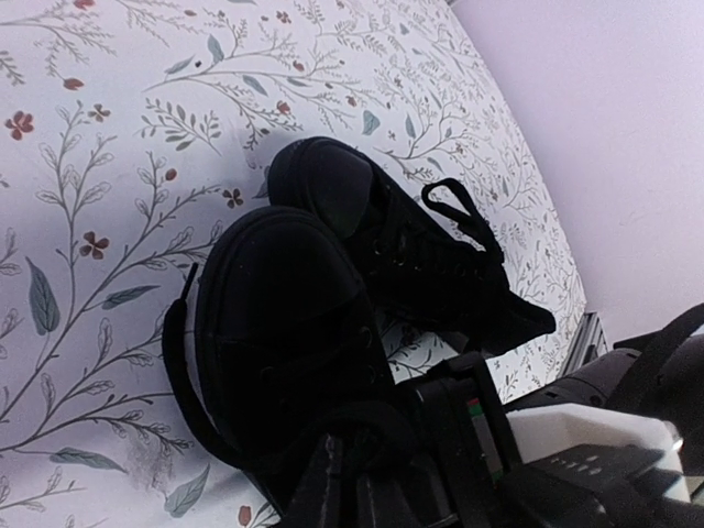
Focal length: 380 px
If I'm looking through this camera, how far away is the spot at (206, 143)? 8.0 inches.
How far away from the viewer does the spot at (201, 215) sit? It's about 7.5 inches away.
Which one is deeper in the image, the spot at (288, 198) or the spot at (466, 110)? Probably the spot at (466, 110).
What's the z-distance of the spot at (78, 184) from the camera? The spot at (78, 184) sits about 5.8 inches away.
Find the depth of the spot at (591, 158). It's 22.8 inches away.
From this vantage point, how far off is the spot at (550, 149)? It's roughly 24.8 inches from the lens.
